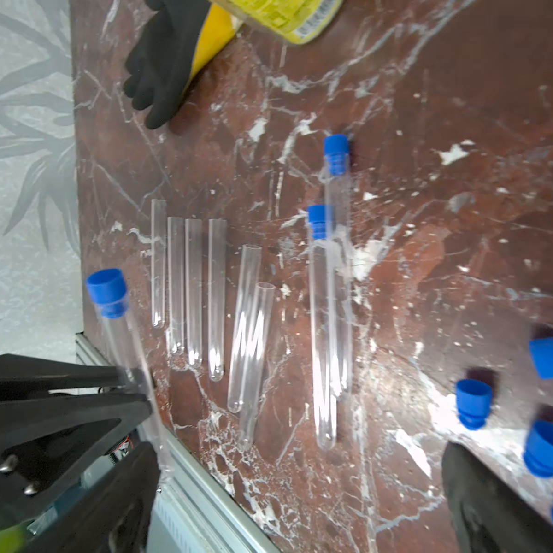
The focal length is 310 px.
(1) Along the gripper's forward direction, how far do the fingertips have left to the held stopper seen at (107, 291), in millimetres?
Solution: Around 63 mm forward.
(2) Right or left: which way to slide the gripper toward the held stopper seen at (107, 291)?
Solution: Left, I think.
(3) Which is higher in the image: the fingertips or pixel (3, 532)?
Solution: In the image, the fingertips appear higher than pixel (3, 532).
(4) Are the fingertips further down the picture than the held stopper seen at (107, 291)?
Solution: Yes.
